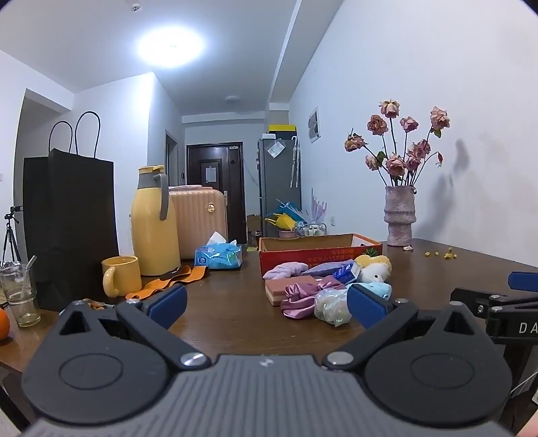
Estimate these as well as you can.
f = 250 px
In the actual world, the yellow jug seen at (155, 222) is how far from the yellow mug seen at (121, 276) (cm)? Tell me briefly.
Somewhere around 20.0 cm.
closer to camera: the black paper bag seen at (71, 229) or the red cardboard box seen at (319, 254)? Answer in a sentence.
The black paper bag is nearer.
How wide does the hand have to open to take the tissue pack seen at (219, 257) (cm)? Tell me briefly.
Roughly 8.0 cm.
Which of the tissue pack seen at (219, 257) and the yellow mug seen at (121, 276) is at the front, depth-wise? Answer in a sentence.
The yellow mug is in front.
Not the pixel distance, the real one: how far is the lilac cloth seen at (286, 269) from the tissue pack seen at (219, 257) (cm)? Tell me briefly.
About 24.1 cm.
